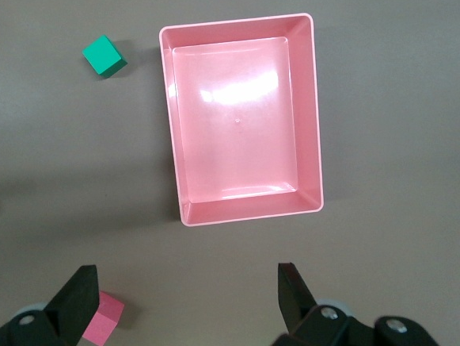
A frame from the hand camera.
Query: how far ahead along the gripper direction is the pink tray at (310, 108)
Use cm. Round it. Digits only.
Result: 36
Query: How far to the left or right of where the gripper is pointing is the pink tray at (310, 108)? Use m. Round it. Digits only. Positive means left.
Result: -0.19
